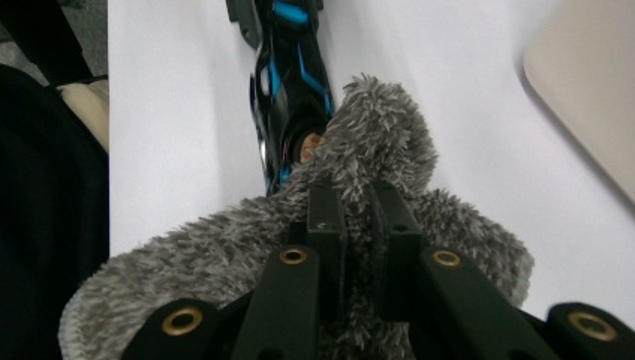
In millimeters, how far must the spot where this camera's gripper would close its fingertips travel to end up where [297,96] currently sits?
62

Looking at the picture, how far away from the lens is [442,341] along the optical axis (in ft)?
0.189

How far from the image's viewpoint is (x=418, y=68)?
0.222m

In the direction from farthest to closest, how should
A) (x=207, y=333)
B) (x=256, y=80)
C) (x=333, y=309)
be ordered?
1. (x=256, y=80)
2. (x=333, y=309)
3. (x=207, y=333)

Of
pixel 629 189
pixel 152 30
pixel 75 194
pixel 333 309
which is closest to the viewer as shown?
pixel 333 309

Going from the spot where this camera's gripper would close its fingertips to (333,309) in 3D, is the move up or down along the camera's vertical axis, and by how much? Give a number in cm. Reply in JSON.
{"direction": "down", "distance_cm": 2.3}

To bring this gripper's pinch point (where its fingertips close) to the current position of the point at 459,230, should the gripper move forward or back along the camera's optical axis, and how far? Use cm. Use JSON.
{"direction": "back", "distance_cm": 1.9}

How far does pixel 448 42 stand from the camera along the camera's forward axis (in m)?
0.231

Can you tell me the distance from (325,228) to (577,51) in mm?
192

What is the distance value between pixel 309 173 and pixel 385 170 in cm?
2.4

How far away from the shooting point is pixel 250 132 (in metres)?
0.198

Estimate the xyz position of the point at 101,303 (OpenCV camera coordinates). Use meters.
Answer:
(-0.054, 0.031, 0.081)

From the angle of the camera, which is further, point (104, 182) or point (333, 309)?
point (104, 182)

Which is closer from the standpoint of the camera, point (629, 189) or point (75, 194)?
point (629, 189)

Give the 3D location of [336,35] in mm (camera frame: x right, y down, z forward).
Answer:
(13, -102, 228)

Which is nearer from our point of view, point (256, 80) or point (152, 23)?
point (256, 80)

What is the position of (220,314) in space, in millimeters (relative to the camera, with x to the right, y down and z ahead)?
(-18, 25, 61)

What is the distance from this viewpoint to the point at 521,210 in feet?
0.618

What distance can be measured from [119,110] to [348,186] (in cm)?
17.2

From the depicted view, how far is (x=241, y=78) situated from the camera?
0.211 m

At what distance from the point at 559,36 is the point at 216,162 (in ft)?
0.688

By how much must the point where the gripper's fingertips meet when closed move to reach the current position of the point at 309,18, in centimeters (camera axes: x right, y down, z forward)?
(-1.3, -8.5, 4.6)

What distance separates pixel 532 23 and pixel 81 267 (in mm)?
382

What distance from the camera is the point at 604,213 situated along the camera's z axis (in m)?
0.190

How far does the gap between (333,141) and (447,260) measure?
49mm

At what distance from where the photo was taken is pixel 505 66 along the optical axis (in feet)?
0.740

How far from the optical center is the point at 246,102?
0.205m
